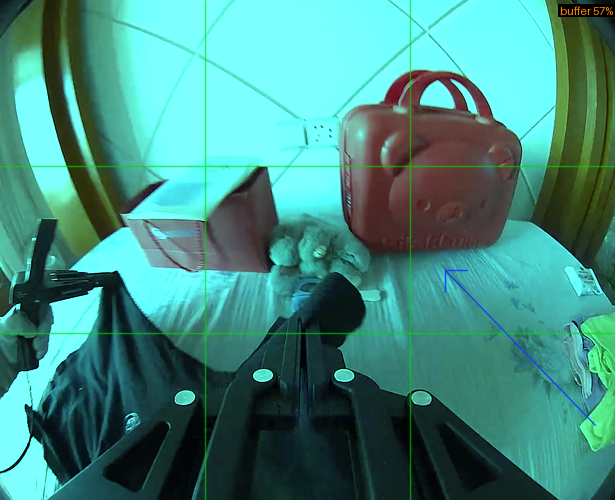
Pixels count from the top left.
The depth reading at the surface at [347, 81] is 20.3 inches.
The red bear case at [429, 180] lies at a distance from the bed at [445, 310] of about 7.6 inches.
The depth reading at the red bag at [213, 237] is 15.1 inches.
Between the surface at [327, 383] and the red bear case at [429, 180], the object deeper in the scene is the red bear case at [429, 180].
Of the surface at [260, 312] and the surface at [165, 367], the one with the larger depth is the surface at [260, 312].
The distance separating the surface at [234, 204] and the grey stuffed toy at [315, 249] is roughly 5.4 inches.
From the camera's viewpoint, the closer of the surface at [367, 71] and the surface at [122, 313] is the surface at [122, 313].
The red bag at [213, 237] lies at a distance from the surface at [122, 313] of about 7.8 inches.
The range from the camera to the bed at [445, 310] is 12.9 inches.
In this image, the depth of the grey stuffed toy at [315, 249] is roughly 15.1 inches.
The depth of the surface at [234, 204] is 13.5 inches.
